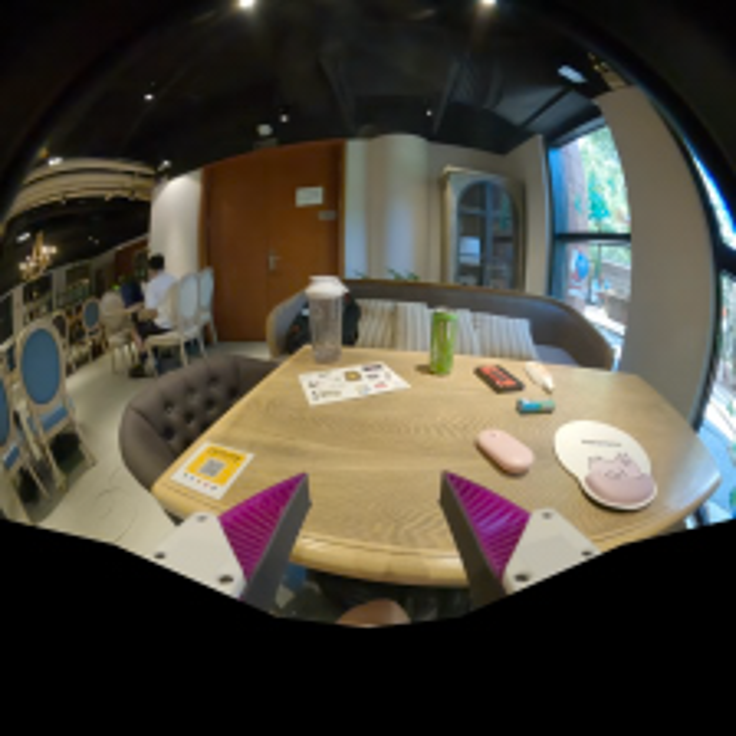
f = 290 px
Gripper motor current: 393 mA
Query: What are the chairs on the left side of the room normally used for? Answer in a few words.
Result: Sitting on.
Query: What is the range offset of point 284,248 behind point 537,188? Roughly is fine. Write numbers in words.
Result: Three feet.
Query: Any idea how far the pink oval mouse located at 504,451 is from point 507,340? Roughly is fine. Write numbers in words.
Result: Four feet.
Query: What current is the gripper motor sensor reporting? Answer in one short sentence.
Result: The gripper motor current is 393 mA.
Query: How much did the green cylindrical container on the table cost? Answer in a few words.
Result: Can't tell from the photo.
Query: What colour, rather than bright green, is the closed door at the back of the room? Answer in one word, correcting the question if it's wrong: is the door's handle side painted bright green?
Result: Brown
